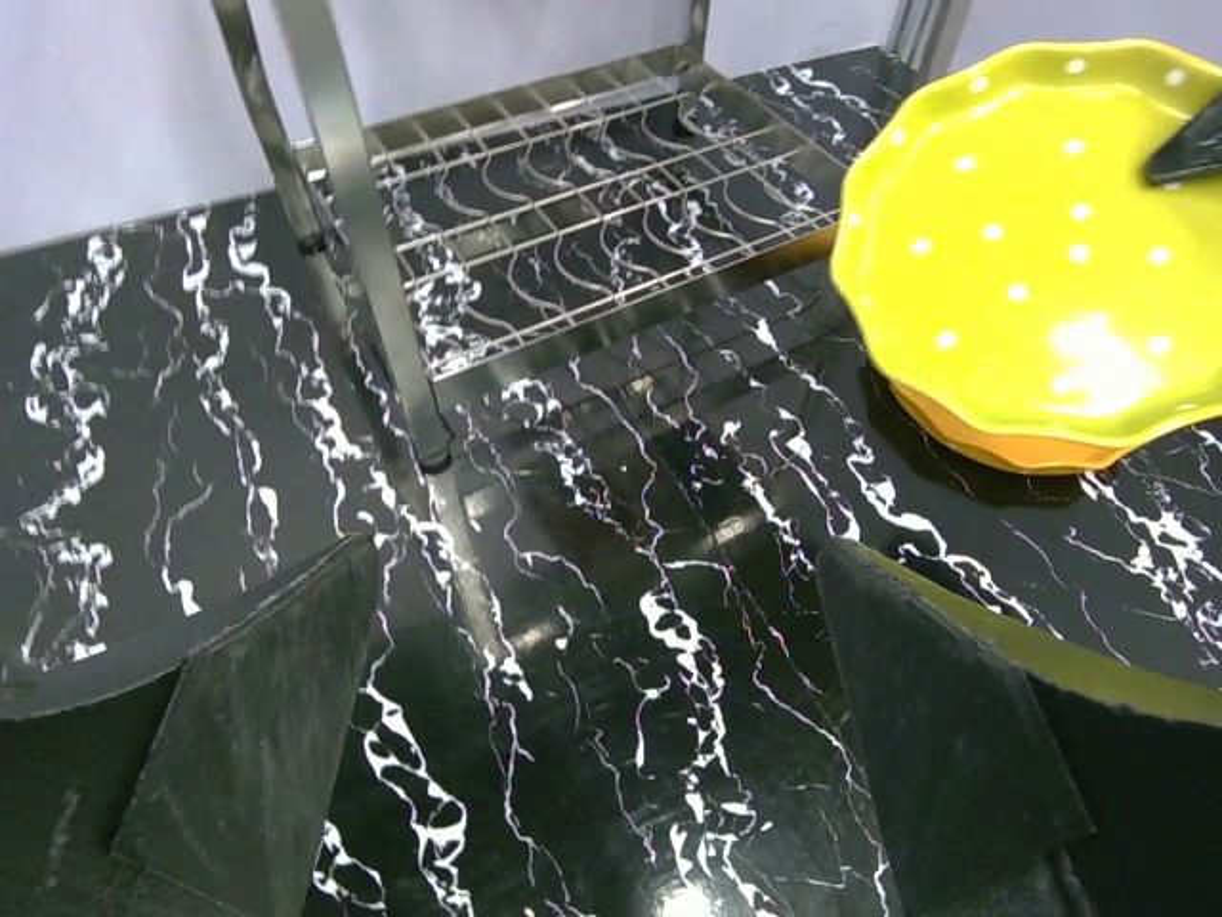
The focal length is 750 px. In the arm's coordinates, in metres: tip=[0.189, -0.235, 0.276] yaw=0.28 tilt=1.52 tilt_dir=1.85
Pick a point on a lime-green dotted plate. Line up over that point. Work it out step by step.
Lime-green dotted plate: at (1033, 287)
Spot straight below the gripper: (586, 837)
Error right in the picture ≈ 0.193 m
Error up in the picture ≈ 0.189 m
Picture right, in the arm's axes = (cos(yaw), sin(yaw)) = (cos(0.28), sin(0.28)) = (0.961, 0.276)
Picture up, in the arm's axes = (-sin(yaw), cos(yaw)) = (-0.276, 0.961)
Move = error right × picture right + error up × picture up = 0.193 × (0.961, 0.276) + 0.189 × (-0.276, 0.961) = (0.133, 0.235) m
Goal = tip + move = (0.189, -0.235) + (0.133, 0.235) = (0.322, 0.000) m
Distance to move = √(0.133² + 0.235²) = 0.270 m
Lined up to begin with (within 0.02 m)? 0.270 ≥ 0.02, so no
